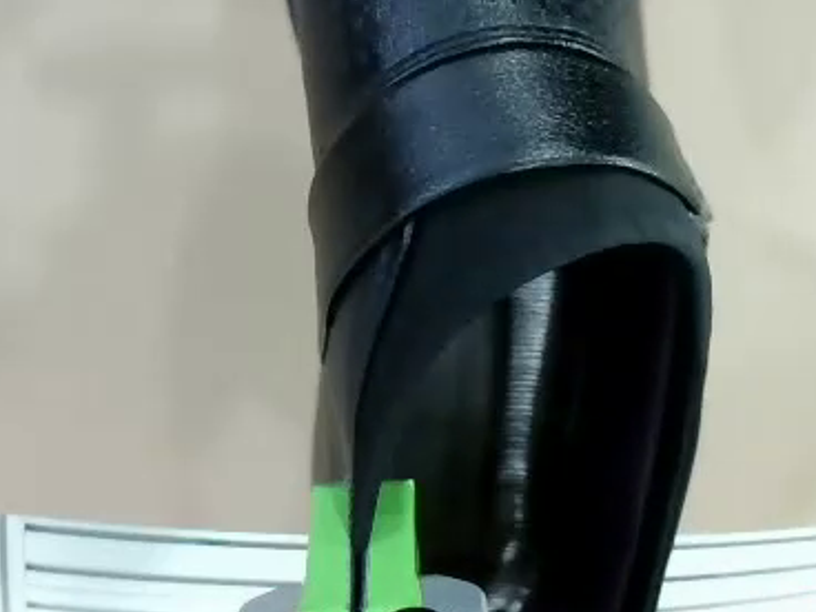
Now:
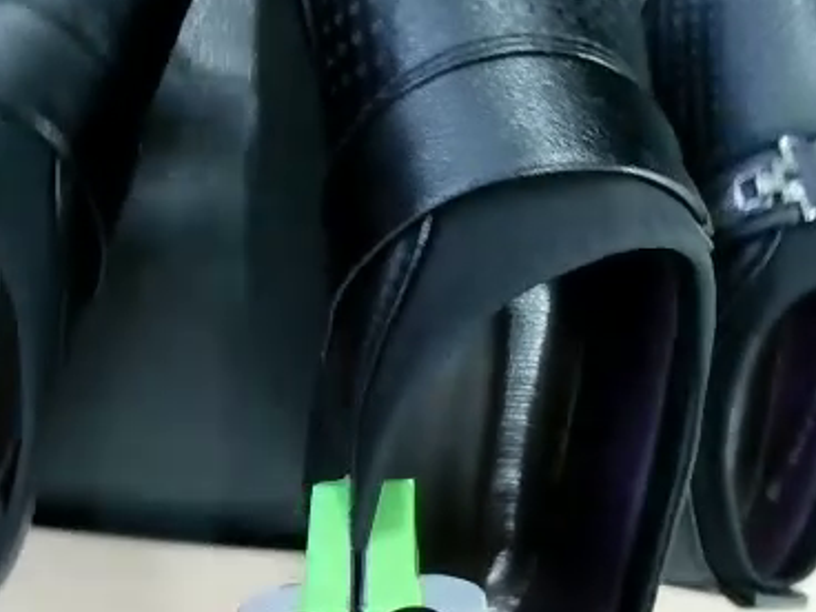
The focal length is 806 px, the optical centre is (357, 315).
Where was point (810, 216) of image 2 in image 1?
out of view
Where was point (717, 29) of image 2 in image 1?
out of view
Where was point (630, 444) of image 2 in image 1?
moved
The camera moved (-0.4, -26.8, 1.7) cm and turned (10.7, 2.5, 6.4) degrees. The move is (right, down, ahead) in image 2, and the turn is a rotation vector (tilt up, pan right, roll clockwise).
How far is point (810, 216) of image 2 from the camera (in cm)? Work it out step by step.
In image 1: out of view, so can't triangulate
Depth by eye ≈ 18.2 cm
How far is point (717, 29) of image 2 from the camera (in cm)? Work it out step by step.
In image 1: out of view, so can't triangulate
Depth by eye ≈ 20.9 cm
